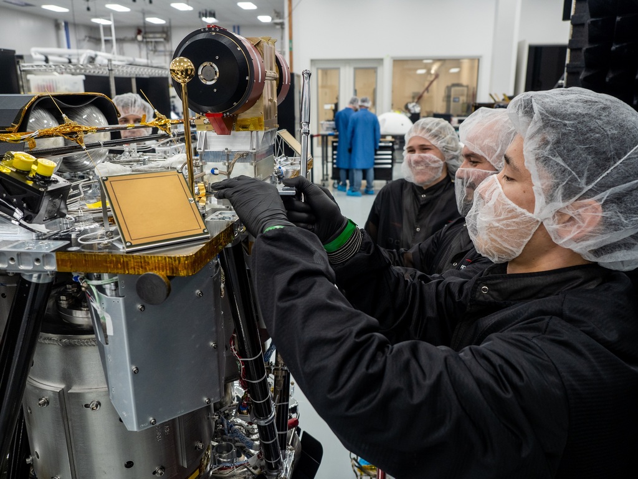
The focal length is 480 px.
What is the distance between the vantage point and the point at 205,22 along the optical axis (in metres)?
9.46

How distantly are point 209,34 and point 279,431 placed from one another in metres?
1.08

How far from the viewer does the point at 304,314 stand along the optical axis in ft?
2.35

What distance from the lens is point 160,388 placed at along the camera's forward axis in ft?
2.88

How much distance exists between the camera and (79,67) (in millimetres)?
5227

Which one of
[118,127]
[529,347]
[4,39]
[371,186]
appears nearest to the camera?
[529,347]

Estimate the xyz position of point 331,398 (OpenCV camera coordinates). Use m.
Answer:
(0.02, 0.23, 0.68)

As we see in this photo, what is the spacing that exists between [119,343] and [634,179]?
88 cm

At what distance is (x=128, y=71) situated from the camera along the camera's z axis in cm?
586

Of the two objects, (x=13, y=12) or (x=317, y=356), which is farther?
(x=13, y=12)

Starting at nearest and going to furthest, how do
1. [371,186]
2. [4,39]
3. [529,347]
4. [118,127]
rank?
[529,347]
[118,127]
[371,186]
[4,39]

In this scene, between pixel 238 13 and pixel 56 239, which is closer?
pixel 56 239

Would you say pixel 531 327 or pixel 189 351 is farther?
pixel 189 351

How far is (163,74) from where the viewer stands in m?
7.39

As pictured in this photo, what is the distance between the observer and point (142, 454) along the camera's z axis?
102cm

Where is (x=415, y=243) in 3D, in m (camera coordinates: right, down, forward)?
(0.45, 0.02, 2.24)

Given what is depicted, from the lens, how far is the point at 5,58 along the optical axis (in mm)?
3400

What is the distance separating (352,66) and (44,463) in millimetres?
9096

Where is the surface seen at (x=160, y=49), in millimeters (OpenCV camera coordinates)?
(-4103, -4909, 12383)

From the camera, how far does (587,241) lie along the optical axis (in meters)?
0.79

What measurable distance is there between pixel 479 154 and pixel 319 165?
25.3 feet

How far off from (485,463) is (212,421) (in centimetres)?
75

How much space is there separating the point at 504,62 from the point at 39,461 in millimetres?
7647
